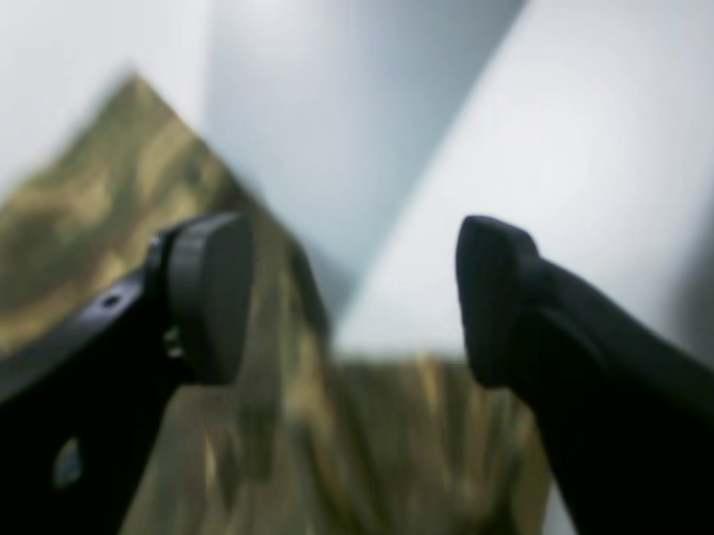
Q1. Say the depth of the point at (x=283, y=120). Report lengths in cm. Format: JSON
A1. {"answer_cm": 21.2}

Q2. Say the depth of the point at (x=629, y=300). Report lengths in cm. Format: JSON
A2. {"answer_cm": 15.7}

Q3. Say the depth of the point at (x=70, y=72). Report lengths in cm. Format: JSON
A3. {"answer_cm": 26.3}

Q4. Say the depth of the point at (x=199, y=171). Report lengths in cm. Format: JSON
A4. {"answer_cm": 22.2}

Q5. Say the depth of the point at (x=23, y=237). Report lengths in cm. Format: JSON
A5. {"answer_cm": 24.3}

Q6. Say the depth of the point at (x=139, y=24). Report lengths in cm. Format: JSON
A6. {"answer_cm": 25.2}

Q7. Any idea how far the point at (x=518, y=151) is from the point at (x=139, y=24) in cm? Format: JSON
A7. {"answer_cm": 24.3}

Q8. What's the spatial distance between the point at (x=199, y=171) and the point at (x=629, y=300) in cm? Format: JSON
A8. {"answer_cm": 21.2}

